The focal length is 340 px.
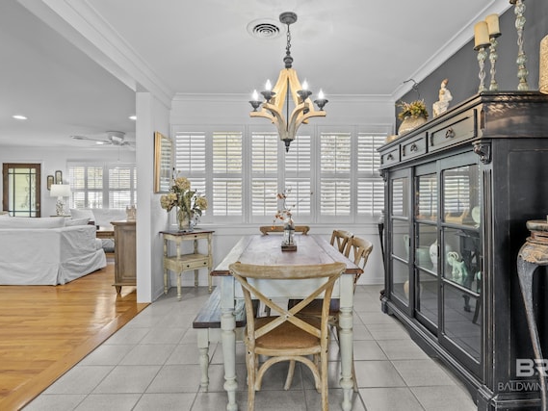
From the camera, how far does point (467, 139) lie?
1.89 meters

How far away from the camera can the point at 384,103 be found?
4754mm

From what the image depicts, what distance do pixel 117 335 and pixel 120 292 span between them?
1.53m

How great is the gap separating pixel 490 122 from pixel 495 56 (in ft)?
1.66

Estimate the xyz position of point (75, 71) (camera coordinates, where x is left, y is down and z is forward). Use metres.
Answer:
(2.23, -1.51, 3.91)

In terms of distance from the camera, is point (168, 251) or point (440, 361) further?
point (168, 251)

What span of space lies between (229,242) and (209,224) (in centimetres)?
38

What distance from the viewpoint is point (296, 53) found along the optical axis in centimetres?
333

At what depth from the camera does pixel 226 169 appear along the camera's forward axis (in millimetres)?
4823

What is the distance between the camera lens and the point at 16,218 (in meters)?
5.03

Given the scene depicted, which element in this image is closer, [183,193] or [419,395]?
[419,395]

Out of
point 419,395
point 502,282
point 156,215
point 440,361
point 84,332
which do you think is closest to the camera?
point 502,282

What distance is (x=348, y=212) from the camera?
482 cm

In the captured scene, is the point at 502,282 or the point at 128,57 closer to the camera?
the point at 502,282

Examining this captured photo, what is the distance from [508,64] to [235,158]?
131 inches

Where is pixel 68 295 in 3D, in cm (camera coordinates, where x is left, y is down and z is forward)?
(260, 115, 441)

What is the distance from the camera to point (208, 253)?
4447 mm

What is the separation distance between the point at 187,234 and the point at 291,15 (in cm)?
272

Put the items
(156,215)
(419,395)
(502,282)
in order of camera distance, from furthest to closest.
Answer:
(156,215)
(419,395)
(502,282)

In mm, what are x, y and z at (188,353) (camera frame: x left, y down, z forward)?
(680, 1182, 2728)

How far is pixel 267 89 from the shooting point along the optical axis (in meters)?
2.48

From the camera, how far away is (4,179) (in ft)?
29.7

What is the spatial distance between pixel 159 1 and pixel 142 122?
1790 millimetres
